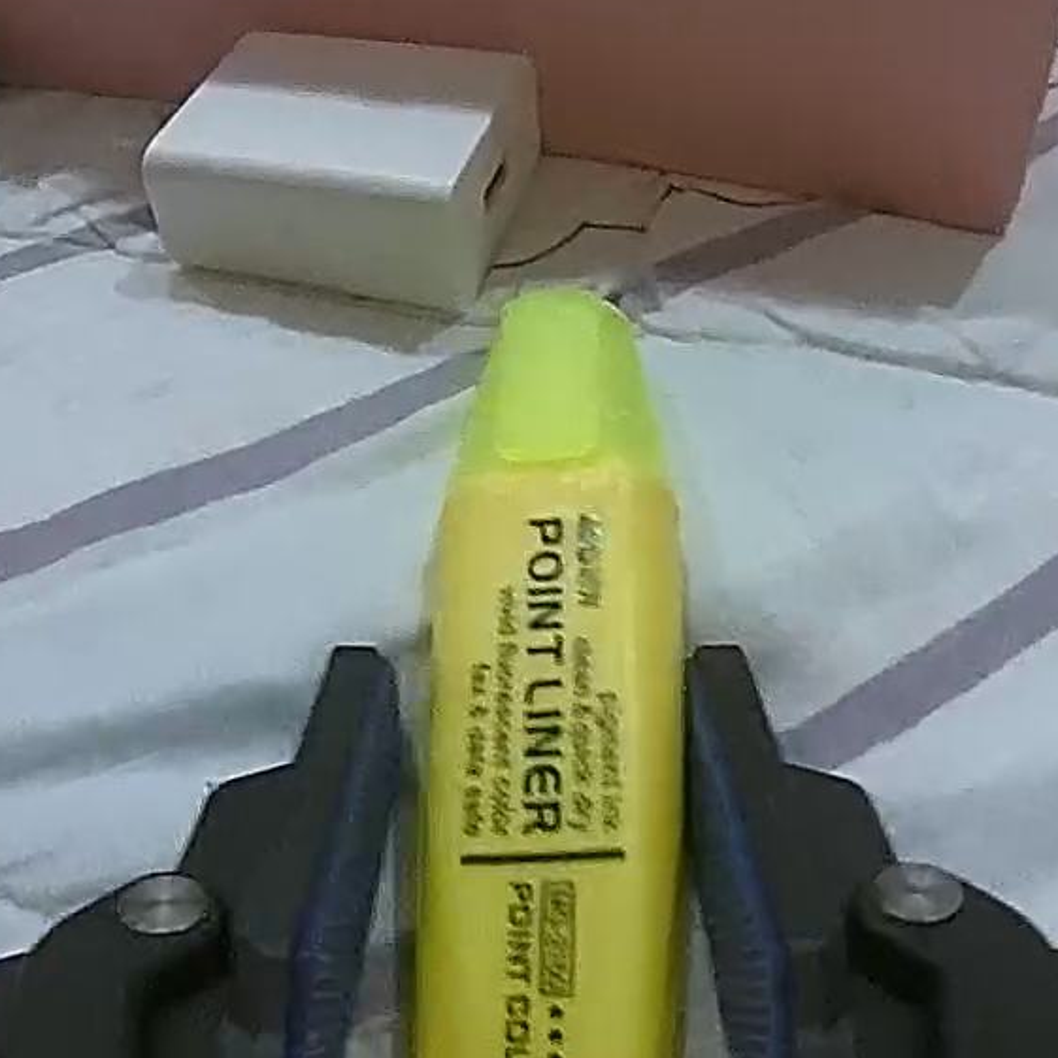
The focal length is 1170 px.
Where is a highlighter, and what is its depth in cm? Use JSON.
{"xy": [555, 740], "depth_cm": 10.1}
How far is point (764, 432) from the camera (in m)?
0.144
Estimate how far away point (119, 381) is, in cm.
15.7
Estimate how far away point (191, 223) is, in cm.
16.8
